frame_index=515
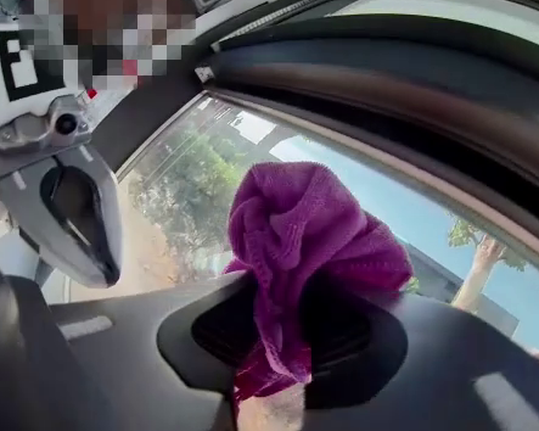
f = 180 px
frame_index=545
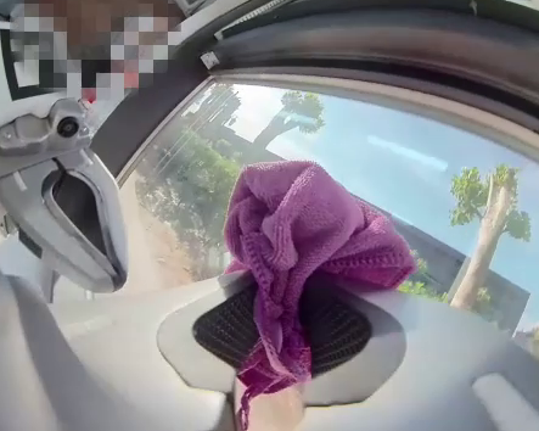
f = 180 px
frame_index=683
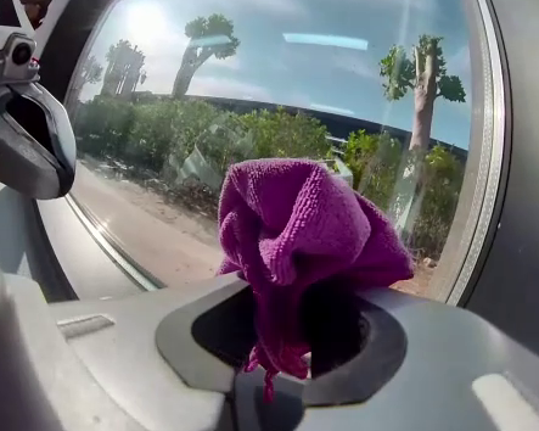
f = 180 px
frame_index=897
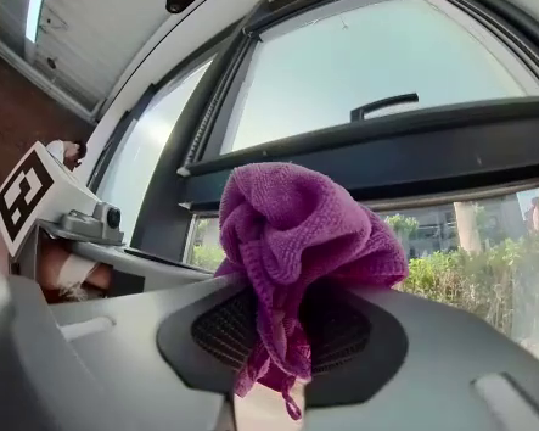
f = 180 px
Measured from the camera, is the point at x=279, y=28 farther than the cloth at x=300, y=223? yes
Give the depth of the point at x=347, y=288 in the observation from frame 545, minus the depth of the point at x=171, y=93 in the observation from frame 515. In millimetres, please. -312
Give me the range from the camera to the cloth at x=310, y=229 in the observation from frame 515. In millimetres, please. 83
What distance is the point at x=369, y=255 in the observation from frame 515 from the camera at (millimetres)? 82
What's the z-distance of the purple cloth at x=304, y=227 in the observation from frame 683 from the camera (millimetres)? 76
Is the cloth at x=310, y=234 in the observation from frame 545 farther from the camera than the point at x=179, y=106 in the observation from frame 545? no
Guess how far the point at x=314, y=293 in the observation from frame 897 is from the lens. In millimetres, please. 87
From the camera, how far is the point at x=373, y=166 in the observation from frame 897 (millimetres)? 214
